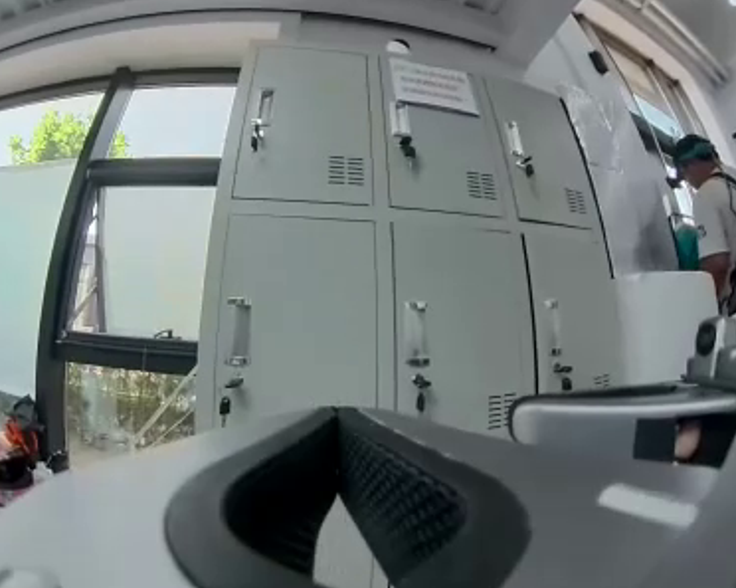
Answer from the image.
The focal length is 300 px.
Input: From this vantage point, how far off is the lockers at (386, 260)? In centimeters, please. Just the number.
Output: 52
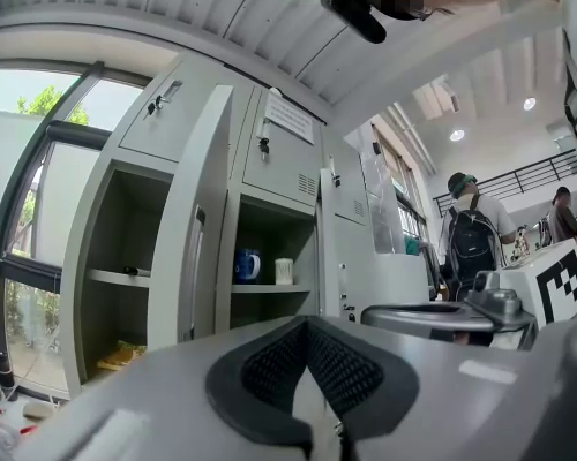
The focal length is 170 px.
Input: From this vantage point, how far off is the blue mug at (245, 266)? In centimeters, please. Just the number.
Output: 45
